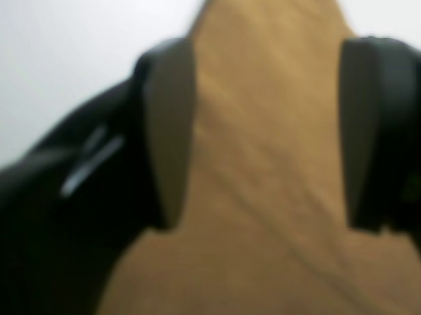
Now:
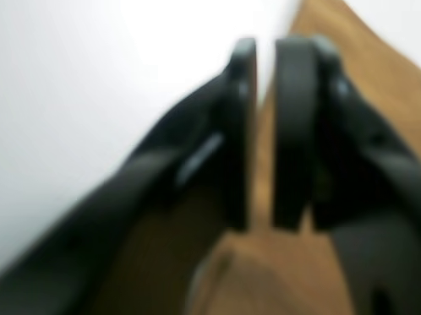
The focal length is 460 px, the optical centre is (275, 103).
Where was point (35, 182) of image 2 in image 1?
[144, 25]
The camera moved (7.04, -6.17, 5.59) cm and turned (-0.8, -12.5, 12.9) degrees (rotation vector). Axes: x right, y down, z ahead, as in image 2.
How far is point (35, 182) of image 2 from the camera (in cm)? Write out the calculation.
In image 1: (144, 25)
Lens distortion: small
Corrected for the turn = (144, 25) rotated by (0.8, 12.5, -12.9) degrees = (233, 41)
Disparity in x = 233 - 35 = 198 px
Pixels from centre = 233 - 275 = -42 px
Depth = (focal length × move right - pixels from centre × move ahead) / disparity = (460 × 7.04 - (-42) × 5.59) / 198 = (3238.4 - (-234.78)) / 198 = 3473.18 / 198 = 17.5 cm
